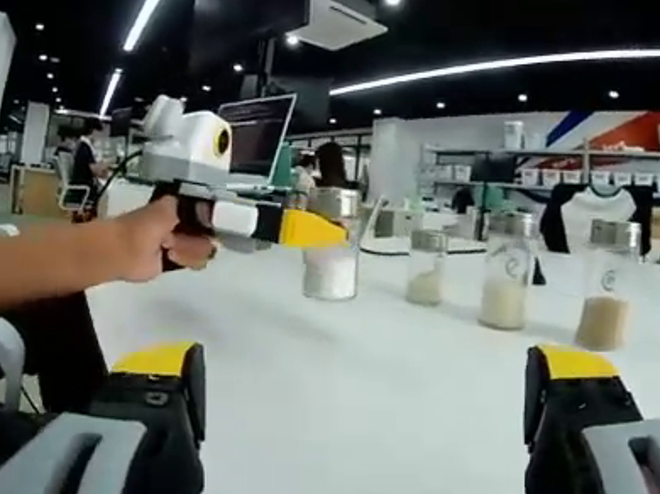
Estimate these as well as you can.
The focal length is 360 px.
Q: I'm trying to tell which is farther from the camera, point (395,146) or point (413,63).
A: point (395,146)
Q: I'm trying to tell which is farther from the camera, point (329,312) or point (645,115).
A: point (645,115)
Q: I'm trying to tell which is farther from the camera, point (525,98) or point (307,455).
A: point (525,98)
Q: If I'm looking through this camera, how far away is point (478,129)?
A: 5.10 metres
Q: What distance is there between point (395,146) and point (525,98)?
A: 2.25 metres
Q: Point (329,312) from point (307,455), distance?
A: 0.23 metres
